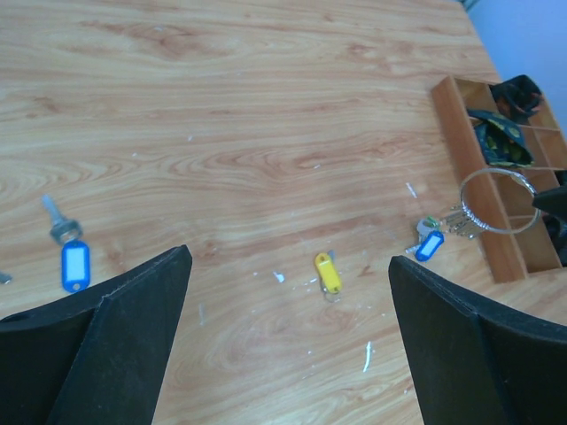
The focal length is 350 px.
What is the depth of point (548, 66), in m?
0.695
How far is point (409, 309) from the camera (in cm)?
12.2
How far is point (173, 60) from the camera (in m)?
0.434
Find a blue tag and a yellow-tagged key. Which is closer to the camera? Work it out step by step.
Blue tag: pixel (75, 257), depth ≈ 31.6 cm
Yellow-tagged key: pixel (323, 263), depth ≈ 41.3 cm
Depths: 31.6 < 41.3
Closer: blue tag
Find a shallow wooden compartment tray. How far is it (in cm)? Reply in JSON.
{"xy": [485, 194], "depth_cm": 52.6}
